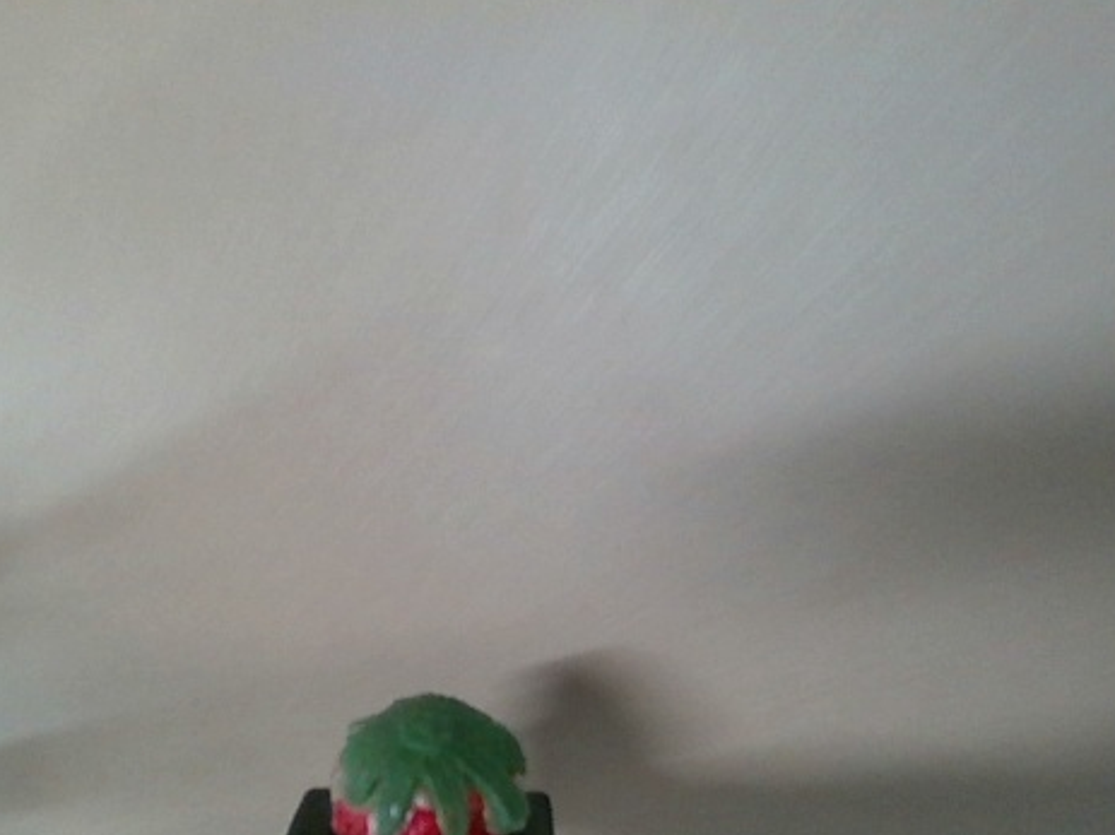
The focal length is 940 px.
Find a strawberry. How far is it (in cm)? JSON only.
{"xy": [425, 792], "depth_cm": 13.8}
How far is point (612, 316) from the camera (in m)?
0.166
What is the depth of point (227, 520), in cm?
21.5
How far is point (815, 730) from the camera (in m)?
0.164
